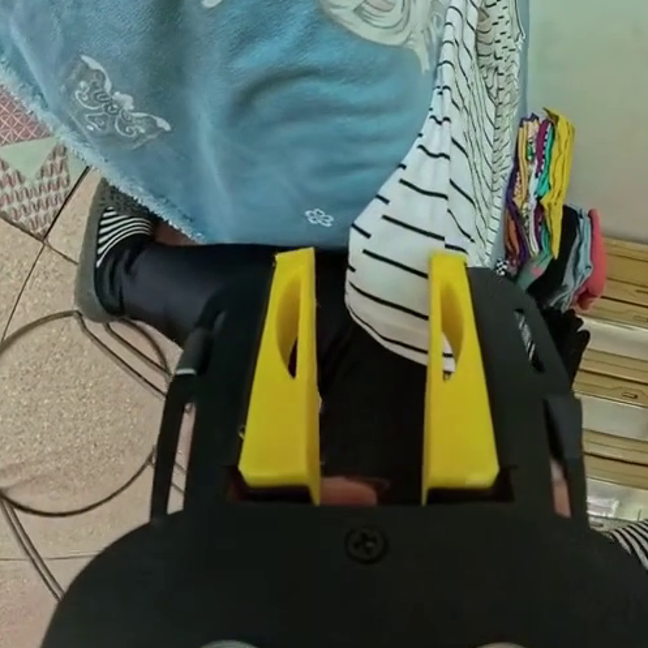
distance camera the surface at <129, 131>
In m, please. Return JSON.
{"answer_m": 0.301}
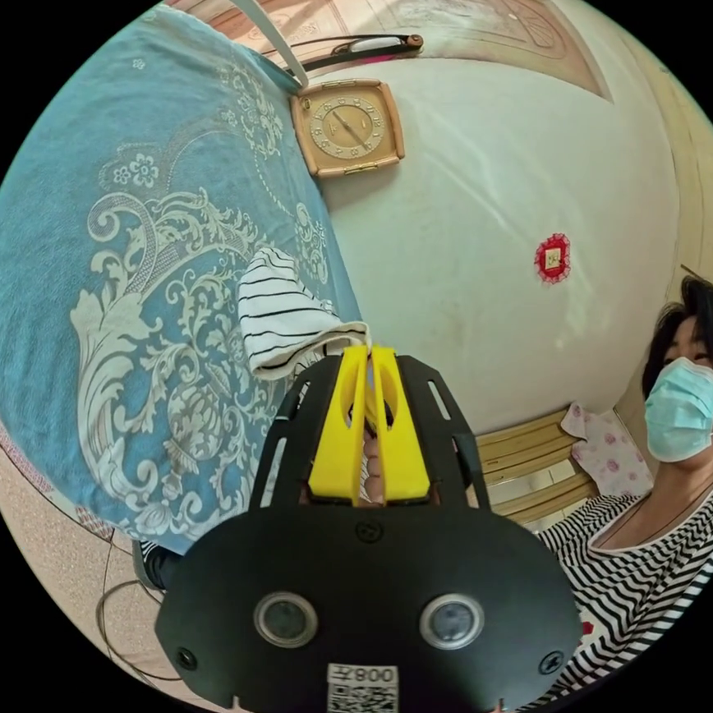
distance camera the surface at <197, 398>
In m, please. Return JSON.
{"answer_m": 0.243}
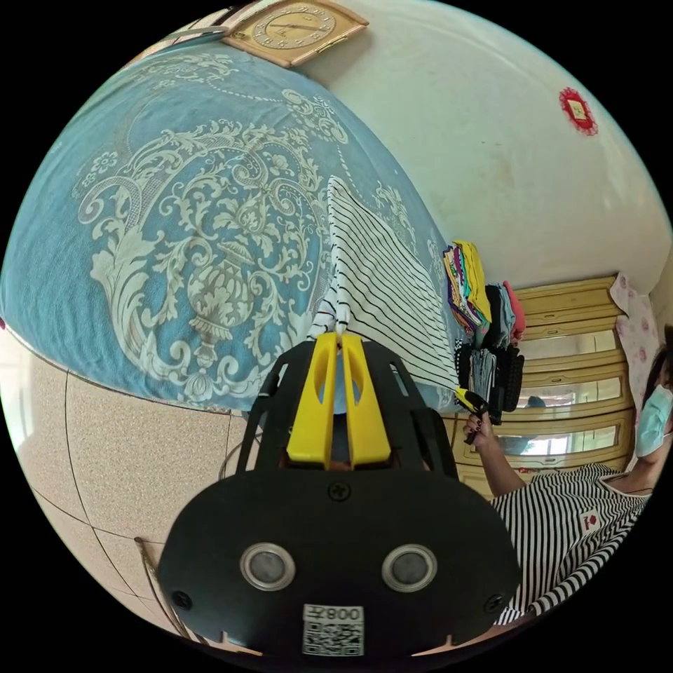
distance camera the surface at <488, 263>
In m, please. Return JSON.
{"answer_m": 1.527}
